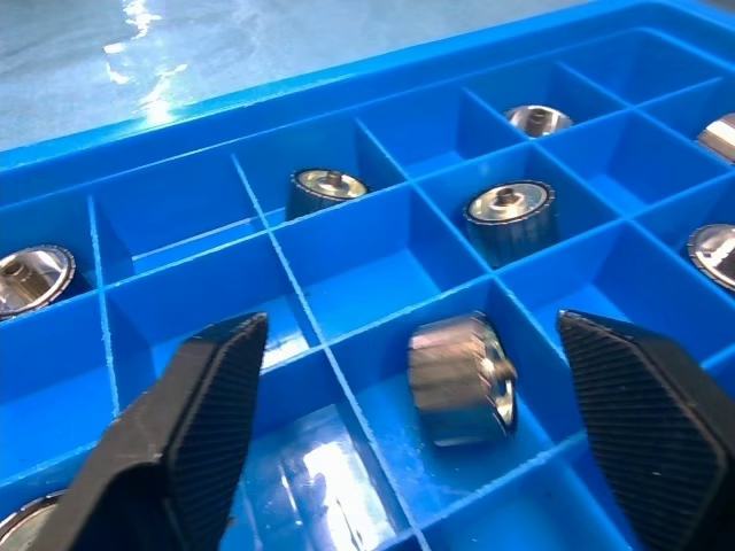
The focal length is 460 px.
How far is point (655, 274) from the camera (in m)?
0.144
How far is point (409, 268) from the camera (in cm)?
18.0
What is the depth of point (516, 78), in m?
0.202
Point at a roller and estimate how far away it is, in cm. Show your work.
Pixel: (461, 379)
Endpoints: (448, 318), (476, 443)
Span in the image = √((476 − 448)² + (443 − 318)²) = 128 px
Actual span ≈ 3.6 cm
Distance = focal length × actual span ÷ span in the image = 460 × 3.6 ÷ 128 = 12.9 cm
